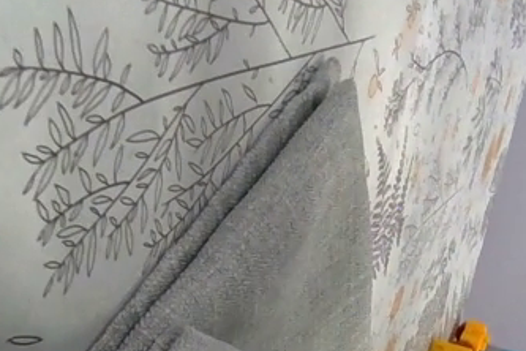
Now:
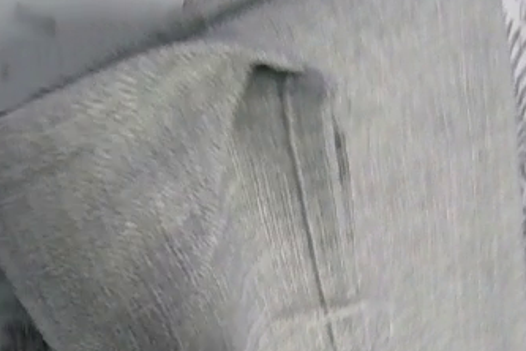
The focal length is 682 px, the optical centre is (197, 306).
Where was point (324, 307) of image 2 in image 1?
out of view
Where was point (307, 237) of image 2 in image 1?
out of view
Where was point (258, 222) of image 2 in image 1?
out of view
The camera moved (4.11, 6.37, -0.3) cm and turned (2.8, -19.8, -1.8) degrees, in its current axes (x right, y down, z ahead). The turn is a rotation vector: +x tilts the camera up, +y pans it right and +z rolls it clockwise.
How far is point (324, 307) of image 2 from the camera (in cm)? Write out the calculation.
Match in image 1: out of view, so can't triangulate
Depth by eye ≈ 19.5 cm
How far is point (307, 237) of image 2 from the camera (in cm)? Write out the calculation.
Match in image 1: out of view, so can't triangulate
Depth by eye ≈ 18.2 cm
